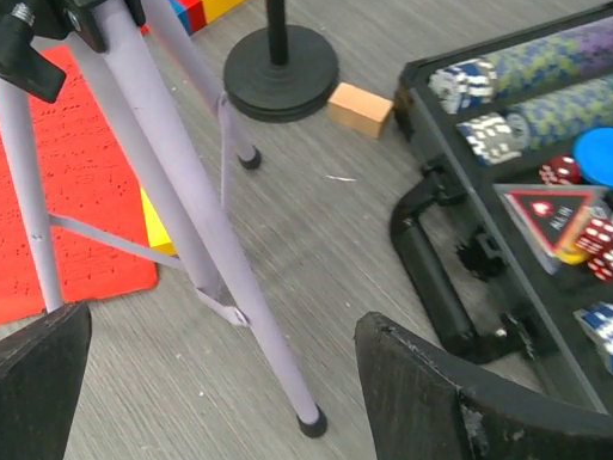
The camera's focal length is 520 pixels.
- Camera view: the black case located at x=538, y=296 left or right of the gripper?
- right
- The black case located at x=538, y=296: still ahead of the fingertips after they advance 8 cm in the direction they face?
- yes
